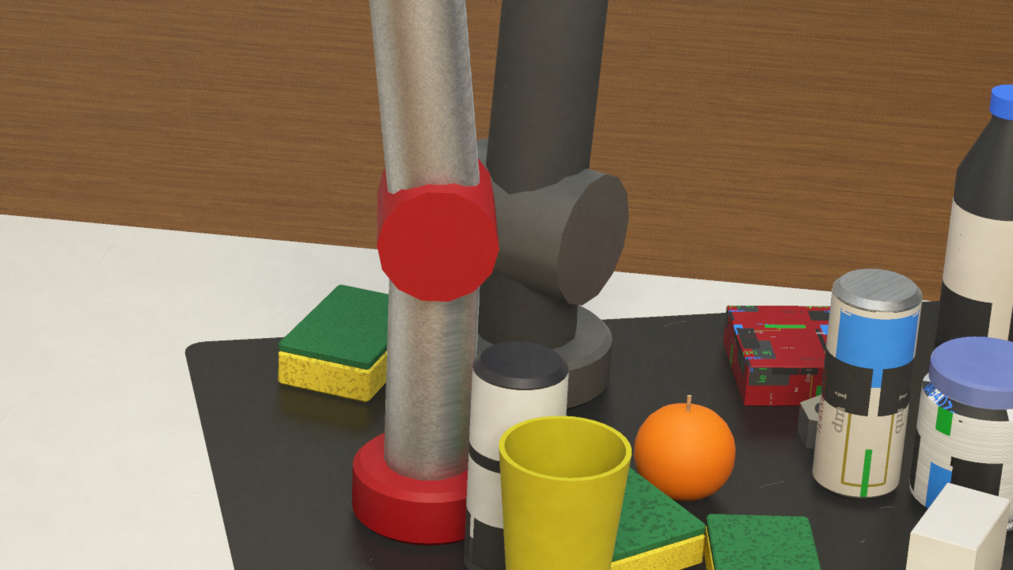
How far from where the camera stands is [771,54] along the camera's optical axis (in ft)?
15.781

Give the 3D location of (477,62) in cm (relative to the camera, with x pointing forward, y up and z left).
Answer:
(470.1, 39.6, 5.2)

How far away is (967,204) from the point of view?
170.9 cm

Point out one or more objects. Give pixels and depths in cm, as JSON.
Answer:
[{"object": "box", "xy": [776, 351], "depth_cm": 170.4}, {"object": "sponge", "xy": [339, 346], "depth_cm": 168.1}]

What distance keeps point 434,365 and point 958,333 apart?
0.426m

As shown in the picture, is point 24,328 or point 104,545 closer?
point 104,545

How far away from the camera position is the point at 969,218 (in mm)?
1711

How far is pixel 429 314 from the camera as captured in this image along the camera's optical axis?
147.5 centimetres

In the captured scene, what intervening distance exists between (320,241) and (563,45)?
2.407 meters

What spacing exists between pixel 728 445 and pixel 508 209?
0.205m

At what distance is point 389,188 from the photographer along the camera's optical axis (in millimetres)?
1461

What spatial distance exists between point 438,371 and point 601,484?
0.153 metres

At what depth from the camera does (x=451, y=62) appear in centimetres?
141.6

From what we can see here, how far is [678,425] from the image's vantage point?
155.7 centimetres

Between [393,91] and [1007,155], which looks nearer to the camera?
[393,91]

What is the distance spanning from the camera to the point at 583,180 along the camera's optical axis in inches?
64.09

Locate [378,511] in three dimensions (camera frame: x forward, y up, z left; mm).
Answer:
(1519, -131, 74)

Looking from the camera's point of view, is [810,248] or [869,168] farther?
[869,168]
